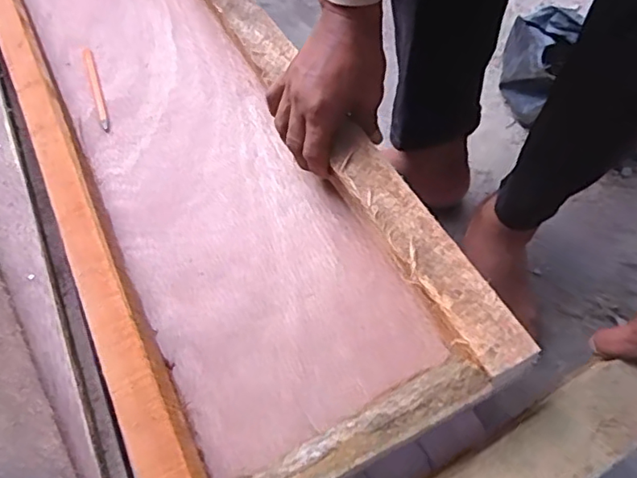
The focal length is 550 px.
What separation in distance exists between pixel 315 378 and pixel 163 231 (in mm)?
220

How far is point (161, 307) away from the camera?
1.702 feet

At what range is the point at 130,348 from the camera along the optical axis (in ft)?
1.477

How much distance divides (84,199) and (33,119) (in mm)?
139

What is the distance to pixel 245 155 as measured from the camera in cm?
58.3

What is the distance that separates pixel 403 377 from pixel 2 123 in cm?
50.4

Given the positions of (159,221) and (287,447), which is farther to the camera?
(159,221)

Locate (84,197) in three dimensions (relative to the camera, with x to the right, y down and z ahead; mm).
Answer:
(-236, -42, 525)

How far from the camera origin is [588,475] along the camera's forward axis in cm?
43.6

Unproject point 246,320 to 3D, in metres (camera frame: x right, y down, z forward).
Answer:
(-0.067, 0.075, 0.504)

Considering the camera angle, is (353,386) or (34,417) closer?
(34,417)

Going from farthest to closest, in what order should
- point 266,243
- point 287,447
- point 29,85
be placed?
point 29,85, point 266,243, point 287,447

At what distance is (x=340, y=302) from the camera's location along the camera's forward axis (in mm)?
498

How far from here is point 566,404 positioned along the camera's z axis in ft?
1.504

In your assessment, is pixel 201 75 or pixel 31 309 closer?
pixel 31 309

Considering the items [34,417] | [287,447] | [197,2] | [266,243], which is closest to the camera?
[34,417]

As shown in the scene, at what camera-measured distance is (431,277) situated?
0.433 metres

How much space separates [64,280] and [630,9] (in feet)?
1.881

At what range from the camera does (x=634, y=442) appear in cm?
45.7

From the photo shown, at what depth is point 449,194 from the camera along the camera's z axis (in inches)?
28.43

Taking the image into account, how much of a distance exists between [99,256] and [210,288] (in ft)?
0.358

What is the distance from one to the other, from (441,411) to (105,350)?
271 mm

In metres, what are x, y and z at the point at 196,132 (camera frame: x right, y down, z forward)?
(-0.141, -0.122, 0.608)
